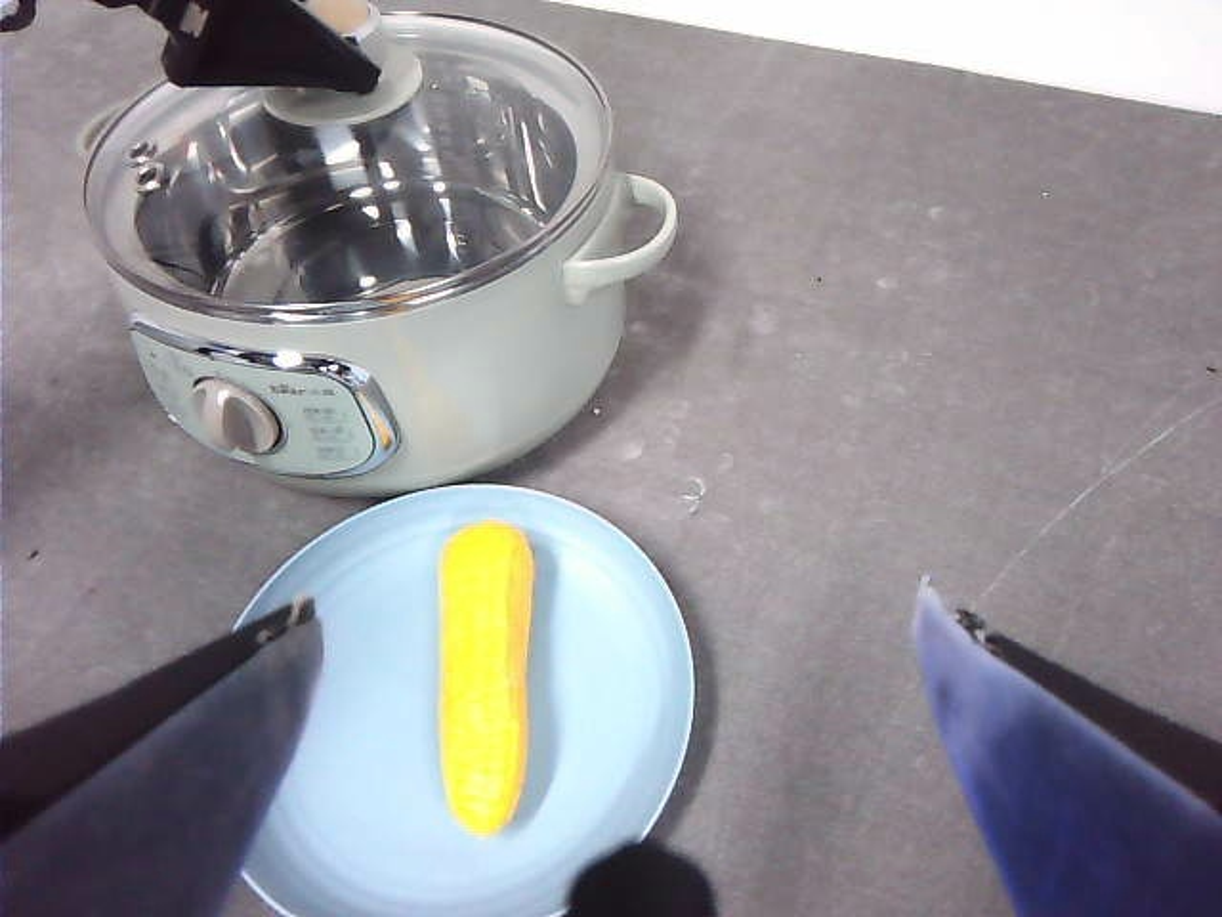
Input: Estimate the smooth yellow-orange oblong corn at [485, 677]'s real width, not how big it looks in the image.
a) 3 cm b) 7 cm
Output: a
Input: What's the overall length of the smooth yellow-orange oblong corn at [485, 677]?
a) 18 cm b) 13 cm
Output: b
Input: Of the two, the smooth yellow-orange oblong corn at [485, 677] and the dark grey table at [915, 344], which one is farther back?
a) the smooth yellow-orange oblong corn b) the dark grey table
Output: b
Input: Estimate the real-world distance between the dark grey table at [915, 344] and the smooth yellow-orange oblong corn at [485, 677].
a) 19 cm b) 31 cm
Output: b
